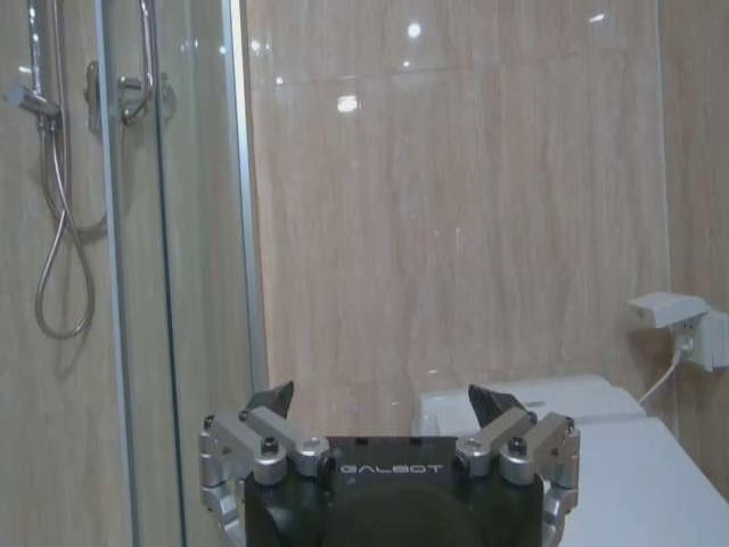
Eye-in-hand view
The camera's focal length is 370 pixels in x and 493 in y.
How far is pixel (545, 143) from where the picture was taken in centimetres? Format: JSON
=> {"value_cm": 79.2}
Guess how far pixel (341, 113) is from the lens. In centimetres, please. Format: JSON
=> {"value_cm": 81.5}
Tell me the distance from the camera to pixel (509, 335). In centimetres, please. Format: JSON
=> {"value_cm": 79.4}
